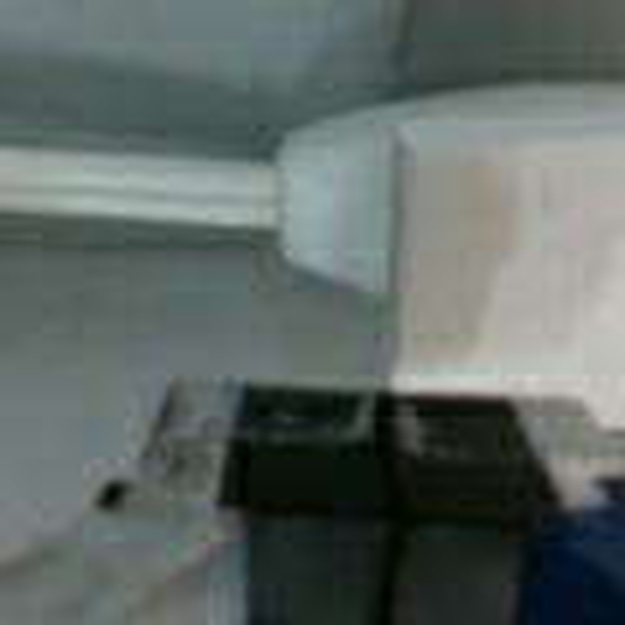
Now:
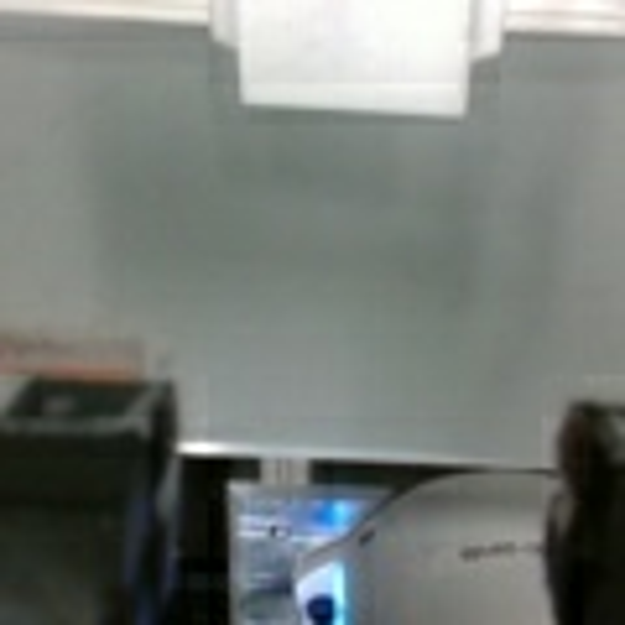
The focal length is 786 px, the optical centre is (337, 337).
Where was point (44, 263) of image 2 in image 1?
out of view
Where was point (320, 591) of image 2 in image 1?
out of view
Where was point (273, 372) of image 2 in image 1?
out of view
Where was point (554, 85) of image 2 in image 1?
out of view
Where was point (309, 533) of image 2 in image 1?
out of view
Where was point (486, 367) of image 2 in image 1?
out of view
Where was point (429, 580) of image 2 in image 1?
out of view
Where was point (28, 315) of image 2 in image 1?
out of view
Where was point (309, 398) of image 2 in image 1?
out of view
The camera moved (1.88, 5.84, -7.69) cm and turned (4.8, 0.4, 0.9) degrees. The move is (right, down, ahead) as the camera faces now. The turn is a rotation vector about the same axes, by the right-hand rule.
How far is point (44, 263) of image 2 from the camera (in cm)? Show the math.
Same point in image 1: out of view, so can't triangulate
Estimated depth ≈ 19.8 cm
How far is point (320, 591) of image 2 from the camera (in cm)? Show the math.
Same point in image 1: out of view, so can't triangulate
Estimated depth ≈ 37.5 cm
